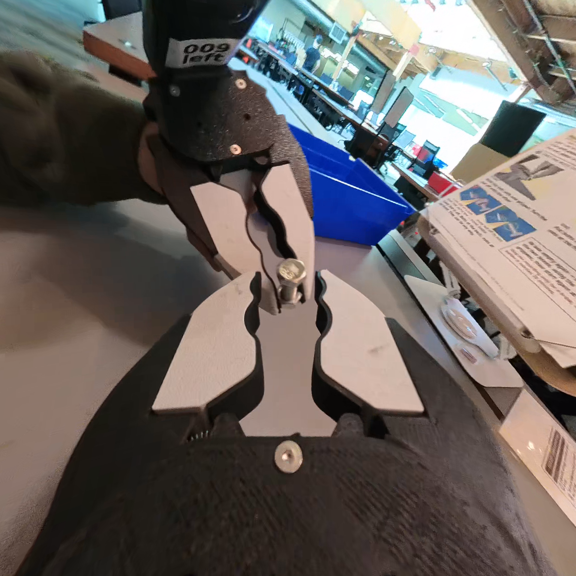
<question>Which is closest to the camera between the blue bin located at (342, 199) and point (432, 198)? Tell me briefly.</question>
<answer>The closer one is the blue bin located at (342, 199).</answer>
<question>Compare the depth of point (529, 396) and point (410, 402); which is closer to the camera? Tell me briefly.</question>
<answer>Point (410, 402) is the nearer one.</answer>
<question>How much distance separates the camera from point (400, 228) (metres)? Tell me briefly.</question>
<answer>About 2.591 m from the camera.</answer>
<question>What distance is point (93, 29) from the camera at (metres)? Tell me briefly.</question>
<answer>Close to 0.475 m.</answer>
